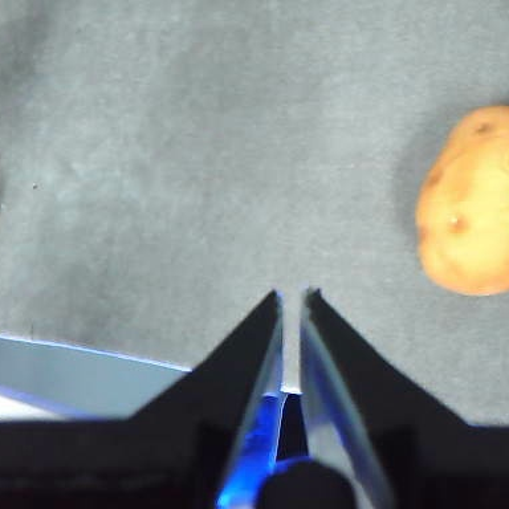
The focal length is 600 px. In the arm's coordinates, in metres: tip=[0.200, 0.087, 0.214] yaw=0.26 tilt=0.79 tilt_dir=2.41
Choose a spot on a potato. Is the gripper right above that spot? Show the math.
Potato: pixel (493, 200)
Spot straight below the gripper: (488, 333)
Offset right in the image ≈ 0.018 m
Offset up in the image ≈ 0.055 m
Image right, in the arm's axes = (cos(yaw), sin(yaw)) = (cos(0.26), sin(0.26)) = (0.966, 0.257)
Image up, in the arm's axes = (-sin(yaw), cos(yaw)) = (-0.257, 0.966)
Move = offset right * image right + offset up * image up = 0.018 * (0.966, 0.257) + 0.055 * (-0.257, 0.966) = (0.003, 0.058) m
Target = tip + move = (0.200, 0.087) + (0.003, 0.058) = (0.203, 0.145) m
Distance to move = sqrt(0.003^2 + 0.058^2) = 0.058 m
Lined up (within 0.02 m)? 0.058 >= 0.02, so no
